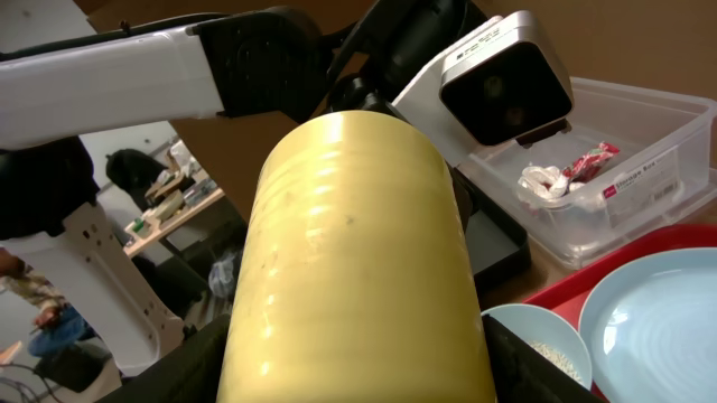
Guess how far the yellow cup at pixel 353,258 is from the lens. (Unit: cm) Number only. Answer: 7.7
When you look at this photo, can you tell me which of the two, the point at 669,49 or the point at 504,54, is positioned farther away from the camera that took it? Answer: point at 669,49
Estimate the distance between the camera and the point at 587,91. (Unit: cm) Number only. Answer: 48.5
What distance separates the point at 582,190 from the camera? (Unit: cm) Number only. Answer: 34.6
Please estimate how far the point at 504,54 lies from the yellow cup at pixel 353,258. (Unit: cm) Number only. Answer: 10.7
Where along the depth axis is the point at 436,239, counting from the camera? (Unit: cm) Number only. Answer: 8.8
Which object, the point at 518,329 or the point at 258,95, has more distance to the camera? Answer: point at 518,329
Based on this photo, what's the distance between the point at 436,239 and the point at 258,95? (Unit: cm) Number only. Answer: 17.7
